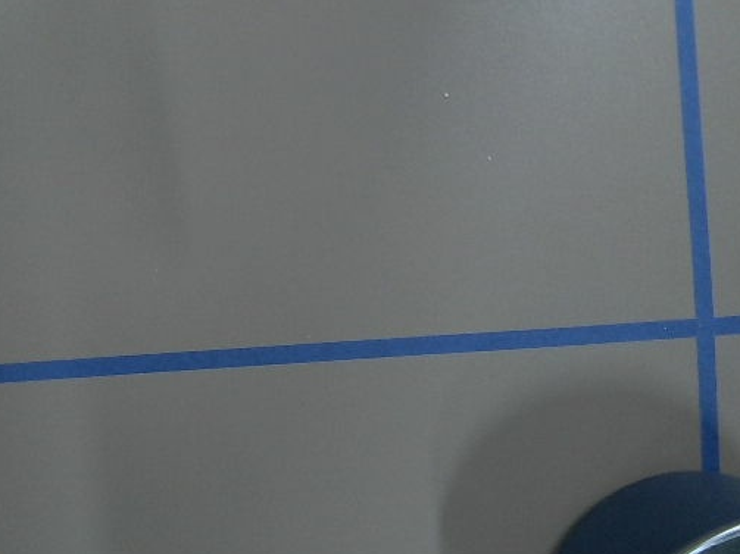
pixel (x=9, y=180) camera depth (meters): 0.348
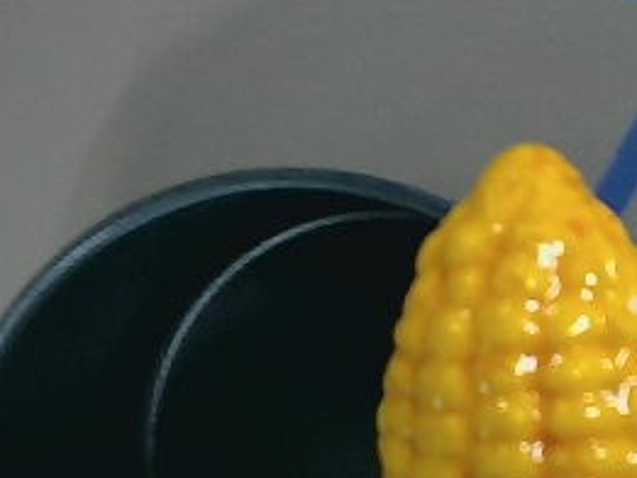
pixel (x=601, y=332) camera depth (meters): 0.144
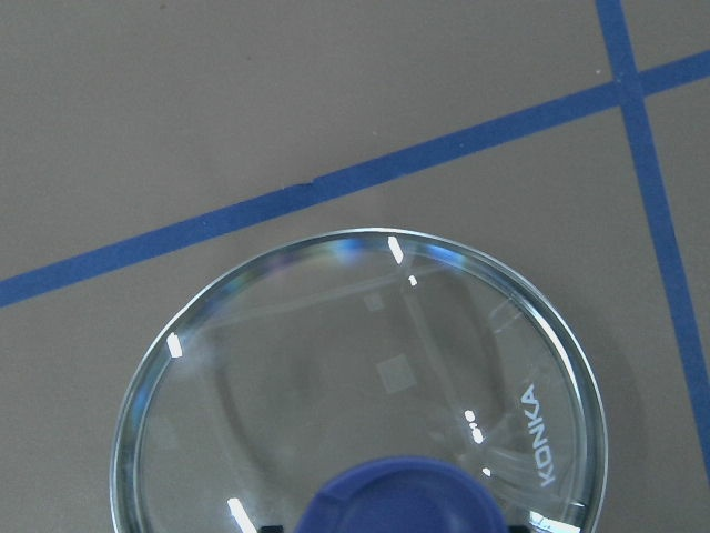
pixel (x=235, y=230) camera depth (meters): 0.208
